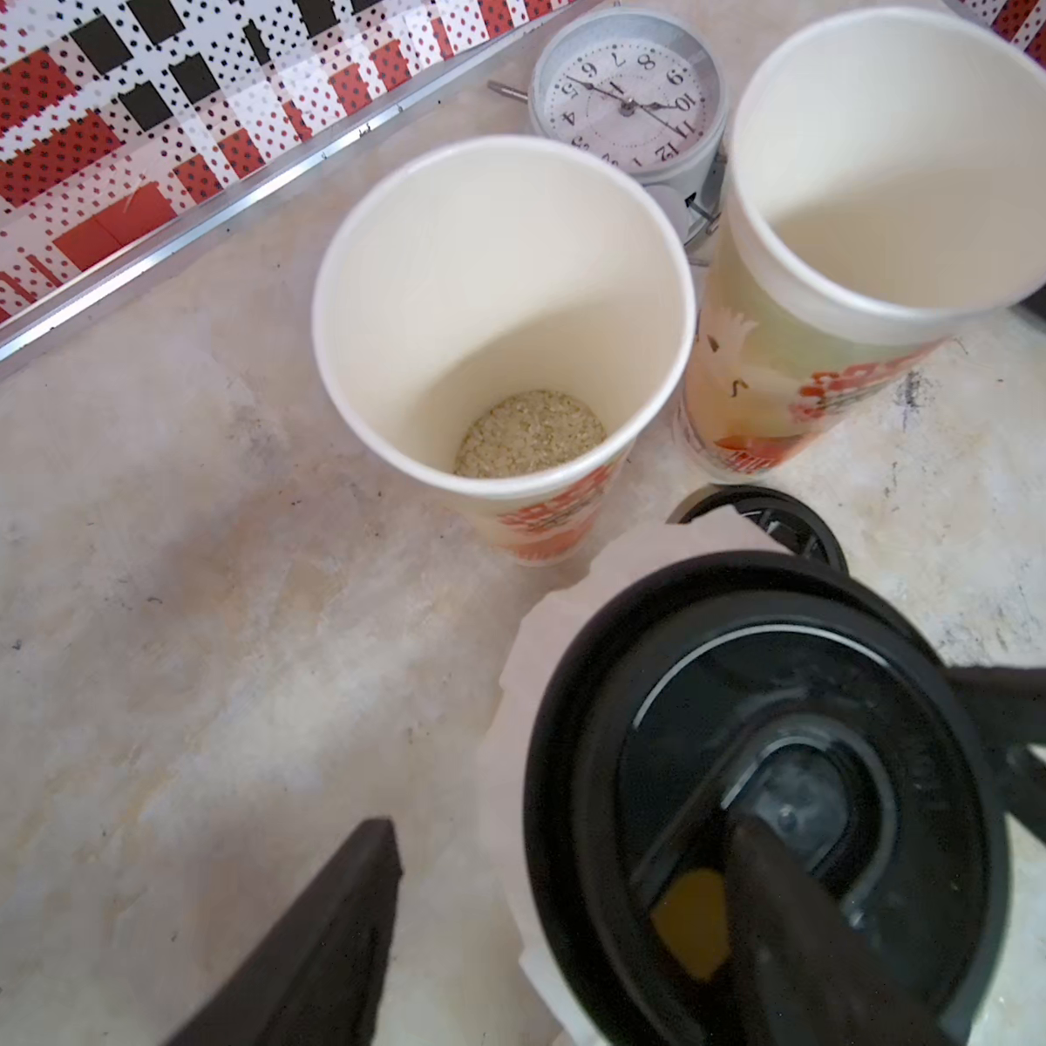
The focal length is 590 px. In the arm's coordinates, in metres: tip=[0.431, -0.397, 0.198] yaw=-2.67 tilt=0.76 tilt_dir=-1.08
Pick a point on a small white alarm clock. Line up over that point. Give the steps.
Small white alarm clock: pixel (624, 91)
Where the gripper would land: (555, 849)
Offset right in the picture ≈ 0.036 m
Offset up in the picture ≈ 0.311 m
Picture right, in the arm's axes = (cos(yaw), sin(yaw)) = (cos(-2.67), sin(-2.67)) = (-0.891, -0.454)
Picture up, in the arm's axes = (-sin(yaw), cos(yaw)) = (0.454, -0.891)
Move = offset right × picture right + offset up × picture up = 0.036 × (-0.891, -0.454) + 0.311 × (0.454, -0.891) = (0.109, -0.293) m
Target = tip + move = (0.431, -0.397) + (0.109, -0.293) = (0.540, -0.690) m
Length of the move = √(0.109² + (-0.293)²) = 0.313 m
Already lined up (within 0.02 m)? 0.313 ≥ 0.02, so no
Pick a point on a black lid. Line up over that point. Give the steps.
Black lid: pixel (760, 752)
Where the gripper would land: (555, 849)
Offset right in the picture ≈ 0.034 m
Offset up in the picture ≈ 0.014 m
Picture right, in the arm's axes = (cos(yaw), sin(yaw)) = (cos(-2.67), sin(-2.67)) = (-0.891, -0.454)
Picture up, in the arm's axes = (-sin(yaw), cos(yaw)) = (0.454, -0.891)
Move = offset right × picture right + offset up × picture up = 0.034 × (-0.891, -0.454) + 0.014 × (0.454, -0.891) = (-0.024, -0.028) m
Target = tip + move = (0.431, -0.397) + (-0.024, -0.028) = (0.407, -0.425) m
Length of the move = √((-0.024)² + (-0.028)²) = 0.037 m
Already lined up (within 0.02 m)? 0.037 ≥ 0.02, so no
